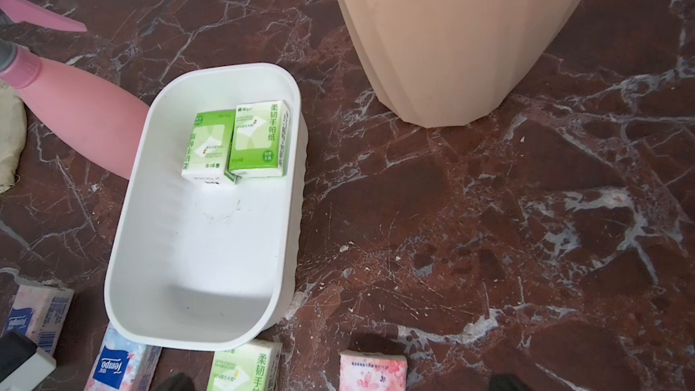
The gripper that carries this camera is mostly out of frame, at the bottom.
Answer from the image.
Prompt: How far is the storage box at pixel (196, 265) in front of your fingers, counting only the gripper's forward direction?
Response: Approximately 202 millimeters.

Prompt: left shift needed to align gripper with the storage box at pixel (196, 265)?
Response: Yes.

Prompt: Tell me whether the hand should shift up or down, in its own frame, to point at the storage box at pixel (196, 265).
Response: Down.

